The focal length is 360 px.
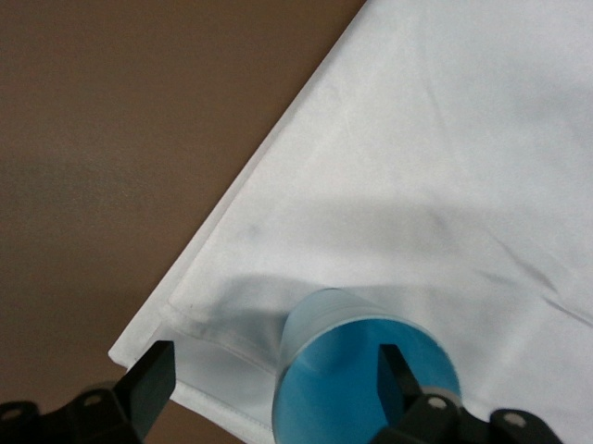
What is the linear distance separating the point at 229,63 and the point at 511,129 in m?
0.180

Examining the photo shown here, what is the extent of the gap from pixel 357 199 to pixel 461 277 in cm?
8.5

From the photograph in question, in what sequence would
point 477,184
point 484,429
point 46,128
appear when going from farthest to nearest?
point 477,184 → point 46,128 → point 484,429

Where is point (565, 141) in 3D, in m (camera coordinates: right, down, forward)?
(0.172, -0.055, 0.230)

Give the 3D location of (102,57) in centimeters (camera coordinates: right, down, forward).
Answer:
(-11.1, -9.5, 20.1)

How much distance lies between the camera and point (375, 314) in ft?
0.619

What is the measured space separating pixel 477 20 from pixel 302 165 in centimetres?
14.0

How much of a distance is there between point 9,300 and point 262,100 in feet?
0.608

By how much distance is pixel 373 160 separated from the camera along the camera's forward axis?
217mm

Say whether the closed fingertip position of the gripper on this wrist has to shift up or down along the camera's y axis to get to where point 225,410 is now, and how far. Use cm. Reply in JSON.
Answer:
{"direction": "down", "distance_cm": 4.8}

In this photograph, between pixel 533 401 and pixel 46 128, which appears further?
pixel 533 401

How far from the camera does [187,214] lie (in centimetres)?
21.1

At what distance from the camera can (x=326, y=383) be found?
20.9 centimetres

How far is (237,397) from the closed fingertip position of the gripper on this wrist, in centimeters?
7.0

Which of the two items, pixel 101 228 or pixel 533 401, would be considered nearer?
pixel 101 228

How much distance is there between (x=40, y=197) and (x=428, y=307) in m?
0.240

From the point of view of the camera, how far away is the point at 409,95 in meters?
0.217

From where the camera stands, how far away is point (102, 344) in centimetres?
21.0

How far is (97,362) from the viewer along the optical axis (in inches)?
8.29

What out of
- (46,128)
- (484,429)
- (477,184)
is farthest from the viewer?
(477,184)

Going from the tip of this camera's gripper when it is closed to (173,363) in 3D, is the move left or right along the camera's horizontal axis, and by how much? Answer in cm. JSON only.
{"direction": "left", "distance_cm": 4.3}

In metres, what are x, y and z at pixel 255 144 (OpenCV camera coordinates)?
(-0.026, -0.048, 0.213)

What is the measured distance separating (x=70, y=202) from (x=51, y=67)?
75 millimetres

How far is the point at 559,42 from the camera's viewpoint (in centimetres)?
22.4

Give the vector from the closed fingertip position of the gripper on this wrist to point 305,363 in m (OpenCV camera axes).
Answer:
(0.014, 0.021, 0.053)

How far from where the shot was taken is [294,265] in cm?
21.6
